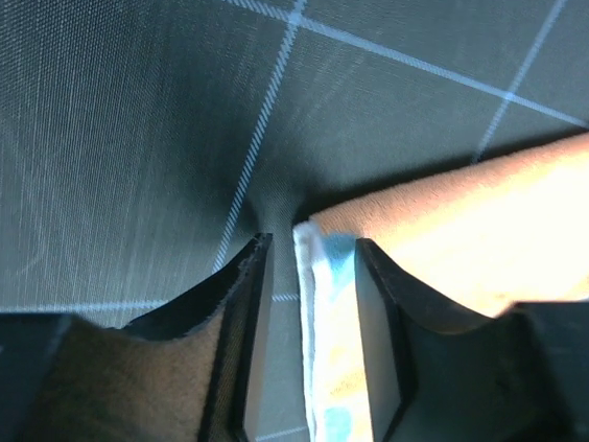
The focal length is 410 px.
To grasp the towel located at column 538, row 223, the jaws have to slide right.
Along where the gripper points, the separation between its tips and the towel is 0.04 metres.
